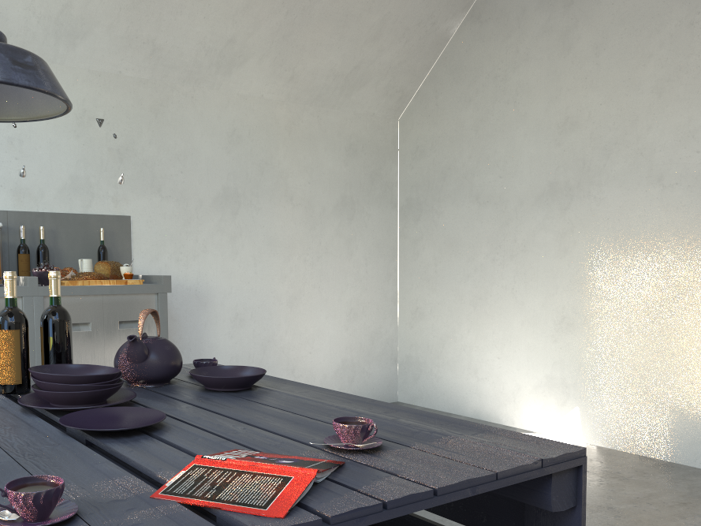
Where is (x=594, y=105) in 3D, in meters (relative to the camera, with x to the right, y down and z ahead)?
(1.52, -0.98, 4.65)

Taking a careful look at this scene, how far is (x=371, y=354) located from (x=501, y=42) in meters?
2.52

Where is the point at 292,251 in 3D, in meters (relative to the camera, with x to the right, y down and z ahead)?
(-0.44, -0.08, 5.18)

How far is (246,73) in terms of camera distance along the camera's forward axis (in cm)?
479

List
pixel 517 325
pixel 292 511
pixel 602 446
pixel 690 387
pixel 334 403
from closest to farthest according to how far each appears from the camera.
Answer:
pixel 292 511 → pixel 334 403 → pixel 690 387 → pixel 602 446 → pixel 517 325

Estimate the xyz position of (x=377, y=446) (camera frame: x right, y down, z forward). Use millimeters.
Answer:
(48, 353, 1323)

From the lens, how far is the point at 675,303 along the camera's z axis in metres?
4.26

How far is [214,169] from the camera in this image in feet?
15.6

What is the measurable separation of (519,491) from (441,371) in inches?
165

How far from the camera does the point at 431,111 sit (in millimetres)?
5652

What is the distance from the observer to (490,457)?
1313mm

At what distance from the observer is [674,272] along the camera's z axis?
4.27m

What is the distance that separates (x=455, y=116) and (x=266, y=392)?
397 cm

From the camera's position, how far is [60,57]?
401cm

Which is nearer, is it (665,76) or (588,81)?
(665,76)

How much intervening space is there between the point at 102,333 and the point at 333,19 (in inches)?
105

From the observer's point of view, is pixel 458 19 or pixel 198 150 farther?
pixel 458 19

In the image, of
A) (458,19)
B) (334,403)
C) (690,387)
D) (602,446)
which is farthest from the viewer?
(458,19)

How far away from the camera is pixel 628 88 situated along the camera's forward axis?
4491 millimetres

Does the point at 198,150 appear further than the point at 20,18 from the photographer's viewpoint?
Yes

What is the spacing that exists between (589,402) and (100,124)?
3562 millimetres

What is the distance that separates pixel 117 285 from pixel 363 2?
259 cm

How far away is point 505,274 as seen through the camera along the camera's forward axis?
5122 mm
